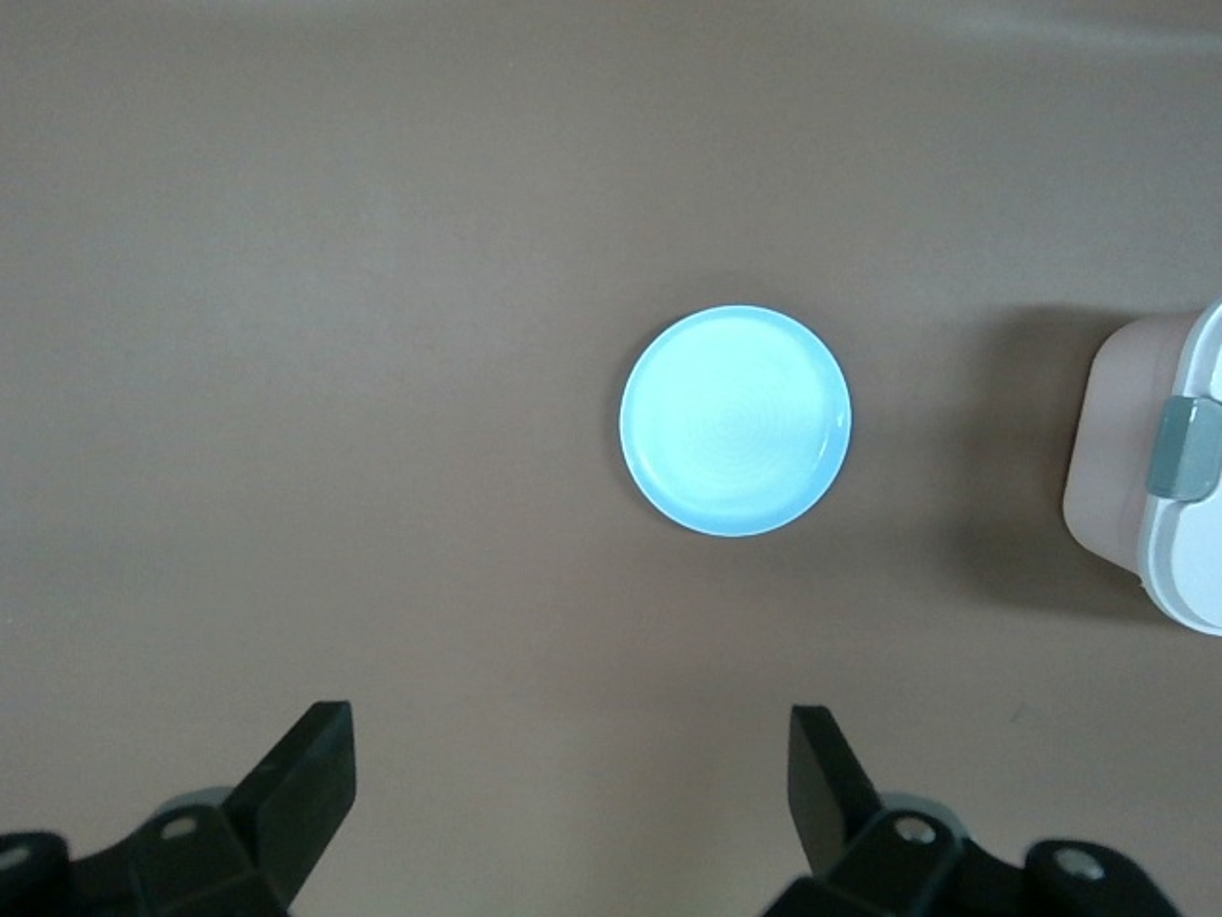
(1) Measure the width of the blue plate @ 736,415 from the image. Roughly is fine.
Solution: It measures about 7 inches.
